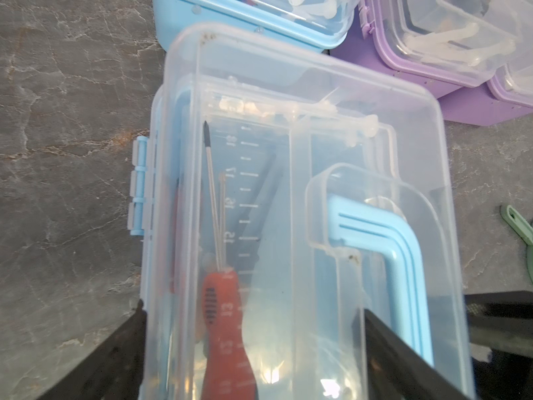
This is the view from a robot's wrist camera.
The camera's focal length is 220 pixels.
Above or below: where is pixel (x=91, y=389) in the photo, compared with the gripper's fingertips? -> Pixel (x=91, y=389) appears below the gripper's fingertips in the photo.
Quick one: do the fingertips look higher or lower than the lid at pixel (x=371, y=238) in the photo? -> In the photo, the fingertips appear lower than the lid at pixel (x=371, y=238).
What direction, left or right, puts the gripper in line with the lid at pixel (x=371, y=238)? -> Right.
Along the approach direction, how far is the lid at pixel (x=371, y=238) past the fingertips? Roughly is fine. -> 1 centimeter.
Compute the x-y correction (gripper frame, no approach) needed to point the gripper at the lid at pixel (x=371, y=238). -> It's 5.0 cm to the right and 3.5 cm up.
